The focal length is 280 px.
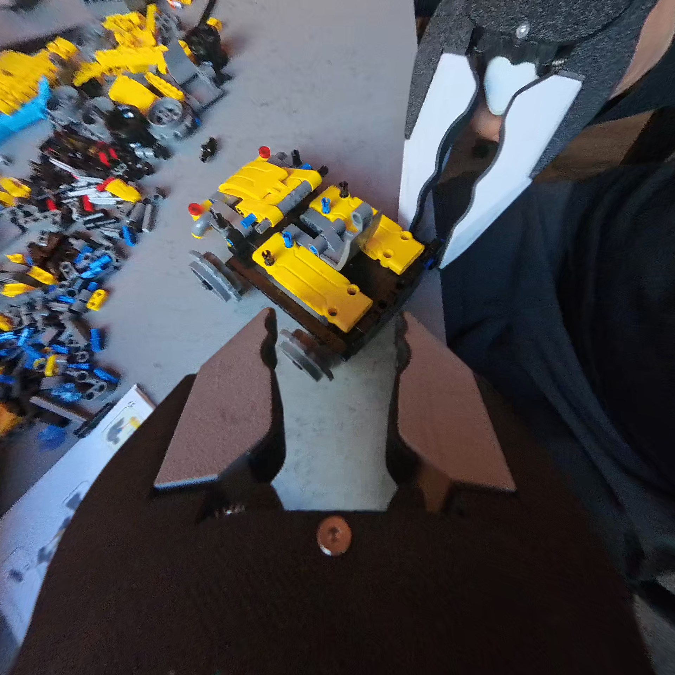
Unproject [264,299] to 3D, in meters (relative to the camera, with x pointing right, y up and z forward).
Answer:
(-0.051, 0.027, 0.199)

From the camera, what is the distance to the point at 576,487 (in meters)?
0.22

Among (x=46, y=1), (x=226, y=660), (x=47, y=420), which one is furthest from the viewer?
(x=46, y=1)

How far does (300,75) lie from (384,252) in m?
0.22

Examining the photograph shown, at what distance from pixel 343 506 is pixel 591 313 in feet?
0.81

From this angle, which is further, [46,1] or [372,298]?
[46,1]

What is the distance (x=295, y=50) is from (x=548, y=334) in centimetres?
35.1

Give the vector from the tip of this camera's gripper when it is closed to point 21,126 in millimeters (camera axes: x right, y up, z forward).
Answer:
(-292, 181, 110)

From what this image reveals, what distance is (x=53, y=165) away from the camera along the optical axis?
240 millimetres

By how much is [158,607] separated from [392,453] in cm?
5.3

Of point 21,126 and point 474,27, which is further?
point 21,126

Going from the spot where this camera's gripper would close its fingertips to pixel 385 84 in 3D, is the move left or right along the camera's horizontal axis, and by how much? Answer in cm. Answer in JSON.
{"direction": "right", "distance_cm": 4.1}

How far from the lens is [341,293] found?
0.15 m

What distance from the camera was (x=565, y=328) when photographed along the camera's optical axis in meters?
0.25

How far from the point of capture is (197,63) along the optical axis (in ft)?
0.86

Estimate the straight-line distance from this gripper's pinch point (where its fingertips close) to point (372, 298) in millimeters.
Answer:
23

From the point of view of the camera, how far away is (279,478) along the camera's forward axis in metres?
0.17

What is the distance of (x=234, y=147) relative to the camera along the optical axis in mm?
239

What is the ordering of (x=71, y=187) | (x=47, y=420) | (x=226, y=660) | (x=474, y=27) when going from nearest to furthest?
(x=226, y=660), (x=474, y=27), (x=47, y=420), (x=71, y=187)

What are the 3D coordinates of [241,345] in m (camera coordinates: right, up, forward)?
(-0.035, -0.003, 0.104)

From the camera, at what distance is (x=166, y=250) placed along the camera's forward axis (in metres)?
0.22

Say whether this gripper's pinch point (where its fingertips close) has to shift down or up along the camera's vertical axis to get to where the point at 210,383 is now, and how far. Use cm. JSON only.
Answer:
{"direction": "down", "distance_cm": 2.9}

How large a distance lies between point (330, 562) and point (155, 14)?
0.45 metres

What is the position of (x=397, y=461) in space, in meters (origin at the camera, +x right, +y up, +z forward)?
(0.015, -0.032, 0.073)

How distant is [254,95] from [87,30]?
18.0cm

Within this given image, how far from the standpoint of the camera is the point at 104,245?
213 millimetres

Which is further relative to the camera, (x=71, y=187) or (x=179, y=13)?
(x=179, y=13)
